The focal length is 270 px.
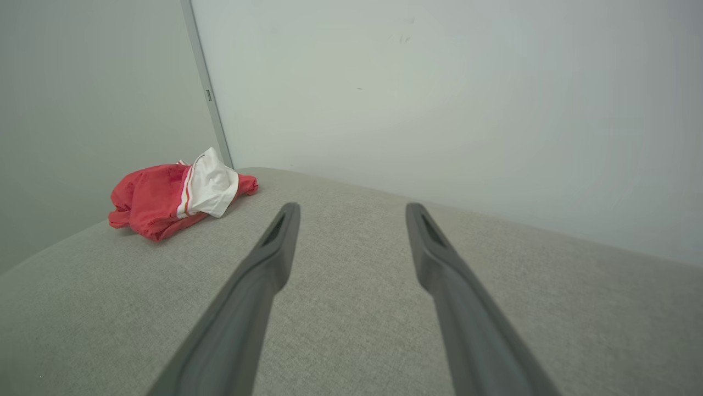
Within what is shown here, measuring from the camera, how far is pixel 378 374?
192 mm

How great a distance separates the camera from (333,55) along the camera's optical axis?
61.6cm

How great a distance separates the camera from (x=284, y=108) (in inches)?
30.31

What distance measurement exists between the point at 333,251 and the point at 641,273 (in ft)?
1.102

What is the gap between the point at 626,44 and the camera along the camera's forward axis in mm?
346

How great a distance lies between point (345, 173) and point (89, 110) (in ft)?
2.261

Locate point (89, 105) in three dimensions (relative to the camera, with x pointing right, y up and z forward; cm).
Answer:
(-67.5, 23.3, 66.6)

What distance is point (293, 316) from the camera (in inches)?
9.52

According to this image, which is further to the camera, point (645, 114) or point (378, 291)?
point (645, 114)

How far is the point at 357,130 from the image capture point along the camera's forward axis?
65.5cm

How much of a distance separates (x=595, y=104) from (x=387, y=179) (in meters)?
0.400

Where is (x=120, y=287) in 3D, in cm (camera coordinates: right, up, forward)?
(-26.0, -10.5, 29.5)

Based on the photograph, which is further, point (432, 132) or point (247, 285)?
point (432, 132)

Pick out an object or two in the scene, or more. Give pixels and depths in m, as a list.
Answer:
- garment (164,200): 0.386 m

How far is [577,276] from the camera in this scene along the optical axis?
0.266 m

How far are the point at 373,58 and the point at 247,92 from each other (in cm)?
45.5

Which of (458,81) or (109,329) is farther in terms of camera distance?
(458,81)

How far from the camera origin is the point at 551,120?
43.1 cm
